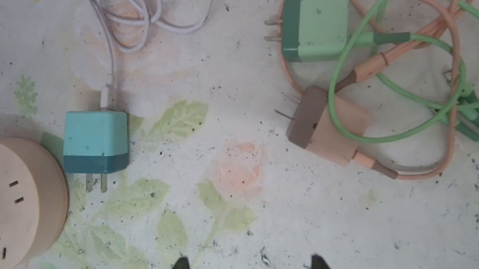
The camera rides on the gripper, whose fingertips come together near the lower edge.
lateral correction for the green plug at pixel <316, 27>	right
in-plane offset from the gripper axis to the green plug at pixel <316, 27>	4 centimetres to the right, then 6 centimetres up
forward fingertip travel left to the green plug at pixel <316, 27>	13 centimetres
